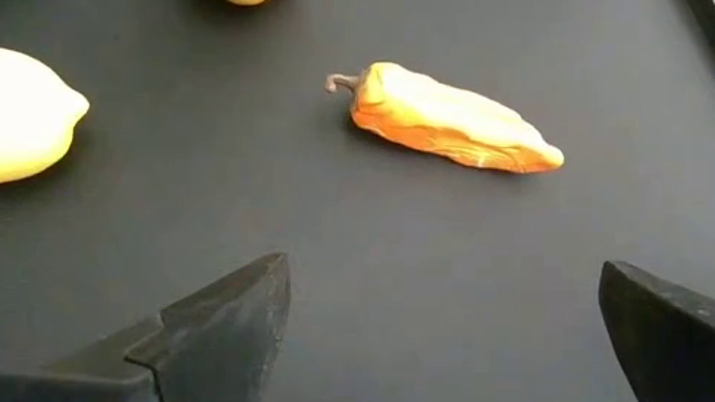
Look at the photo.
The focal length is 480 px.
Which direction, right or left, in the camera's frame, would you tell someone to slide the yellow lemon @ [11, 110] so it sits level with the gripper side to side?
right
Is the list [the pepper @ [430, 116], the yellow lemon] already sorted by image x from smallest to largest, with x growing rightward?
no
